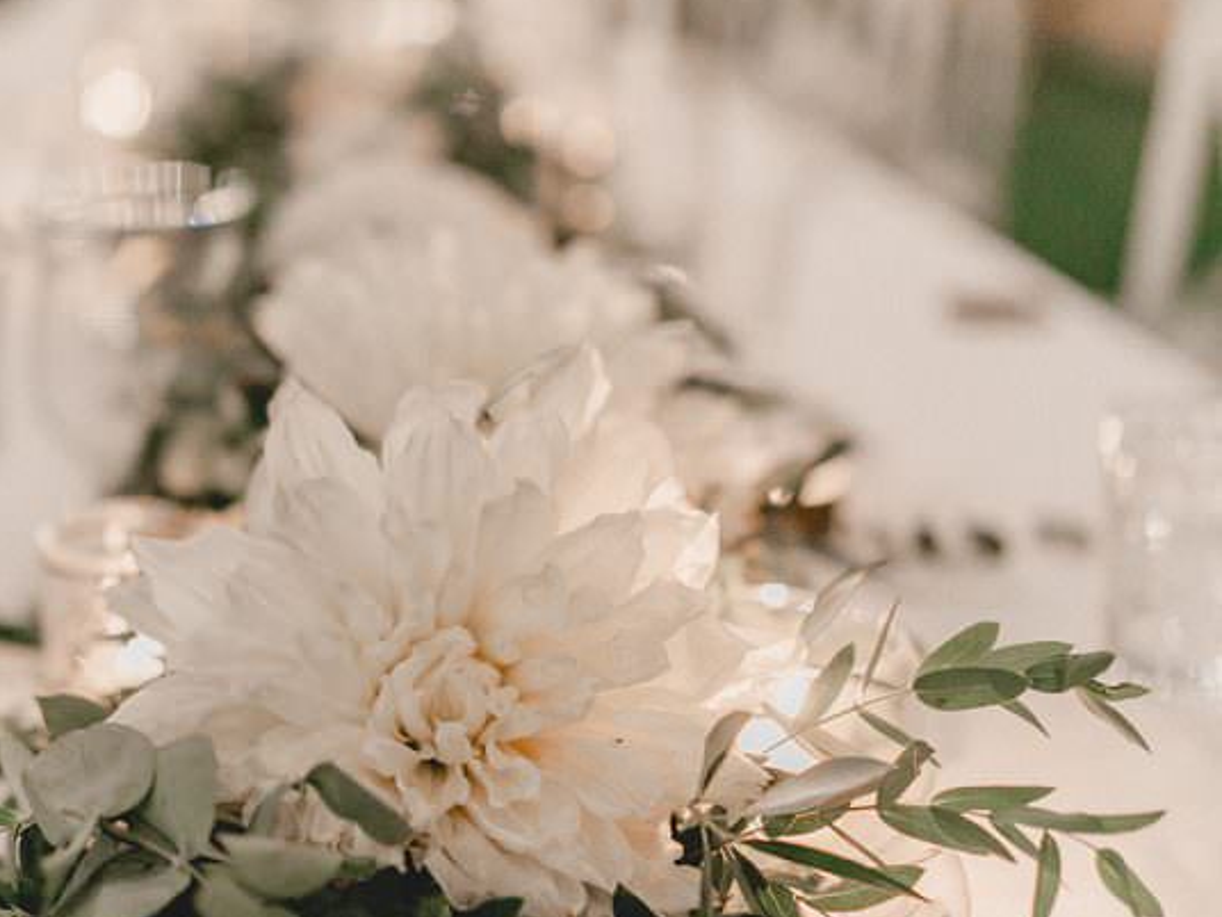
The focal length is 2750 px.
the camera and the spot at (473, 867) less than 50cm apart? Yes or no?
no
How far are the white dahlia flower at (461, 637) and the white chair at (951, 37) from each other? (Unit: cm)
262.5cm
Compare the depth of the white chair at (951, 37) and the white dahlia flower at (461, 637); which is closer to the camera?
the white dahlia flower
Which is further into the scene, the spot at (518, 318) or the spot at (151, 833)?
the spot at (518, 318)
